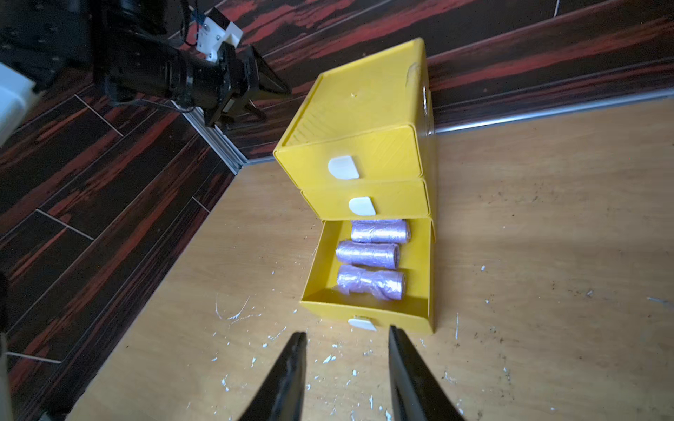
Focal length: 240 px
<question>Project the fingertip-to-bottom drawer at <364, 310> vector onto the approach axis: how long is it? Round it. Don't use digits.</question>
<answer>sixteen centimetres</answer>
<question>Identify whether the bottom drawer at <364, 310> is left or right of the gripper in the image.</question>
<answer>right</answer>
